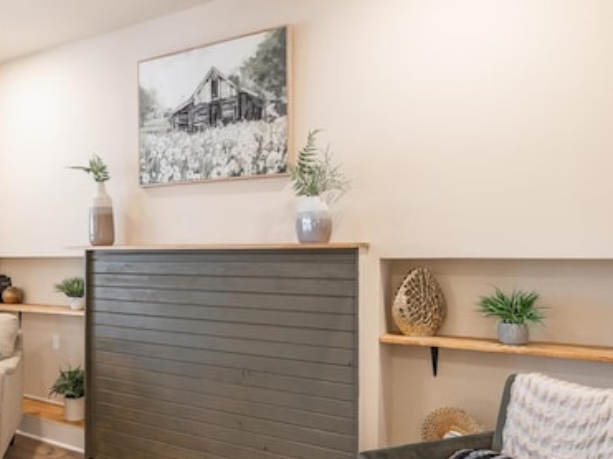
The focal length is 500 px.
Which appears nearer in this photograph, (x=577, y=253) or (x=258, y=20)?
(x=577, y=253)

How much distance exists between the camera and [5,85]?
366cm

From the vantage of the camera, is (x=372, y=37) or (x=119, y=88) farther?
(x=119, y=88)

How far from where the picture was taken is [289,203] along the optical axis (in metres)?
2.68

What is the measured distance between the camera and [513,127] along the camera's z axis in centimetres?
233

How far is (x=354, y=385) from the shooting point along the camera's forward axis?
235cm

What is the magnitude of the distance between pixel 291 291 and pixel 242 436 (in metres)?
0.82

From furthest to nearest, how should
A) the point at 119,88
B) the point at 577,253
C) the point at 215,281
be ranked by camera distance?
the point at 119,88 > the point at 215,281 > the point at 577,253

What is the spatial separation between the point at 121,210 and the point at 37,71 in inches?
53.9

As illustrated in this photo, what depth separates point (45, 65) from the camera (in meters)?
3.50

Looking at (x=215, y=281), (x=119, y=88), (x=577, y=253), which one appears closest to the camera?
(x=577, y=253)

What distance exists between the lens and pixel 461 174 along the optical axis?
7.85ft

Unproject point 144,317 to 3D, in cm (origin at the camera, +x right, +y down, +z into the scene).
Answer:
(-96, 52, 281)

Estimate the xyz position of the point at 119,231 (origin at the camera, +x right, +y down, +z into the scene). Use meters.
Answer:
(-1.23, 0.01, 3.13)

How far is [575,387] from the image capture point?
5.78 feet

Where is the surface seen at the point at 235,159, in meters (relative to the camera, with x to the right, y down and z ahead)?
(-0.41, -0.39, 2.79)

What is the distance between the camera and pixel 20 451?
2.97 metres

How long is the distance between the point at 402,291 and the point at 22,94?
10.3 feet

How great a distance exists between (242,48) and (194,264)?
1.23 m

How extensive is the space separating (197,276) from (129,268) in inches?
19.6

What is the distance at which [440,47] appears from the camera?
2.47 metres

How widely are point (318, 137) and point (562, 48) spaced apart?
1075mm

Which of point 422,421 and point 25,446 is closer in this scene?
point 422,421
